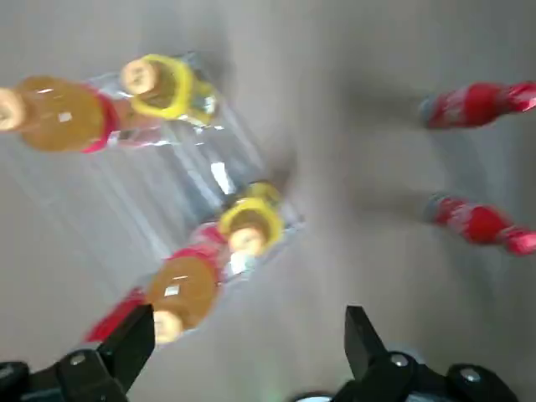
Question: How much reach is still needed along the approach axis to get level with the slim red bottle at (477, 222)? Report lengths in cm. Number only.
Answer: 25.1

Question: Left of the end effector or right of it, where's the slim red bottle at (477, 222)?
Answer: right

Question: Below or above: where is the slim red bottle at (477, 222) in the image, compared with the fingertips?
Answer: above

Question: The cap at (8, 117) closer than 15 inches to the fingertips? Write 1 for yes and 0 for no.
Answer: 1

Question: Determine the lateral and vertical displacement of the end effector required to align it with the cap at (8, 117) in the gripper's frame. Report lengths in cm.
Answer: left by 17.5, up by 10.3

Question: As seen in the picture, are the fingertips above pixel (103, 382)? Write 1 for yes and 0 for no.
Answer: 1

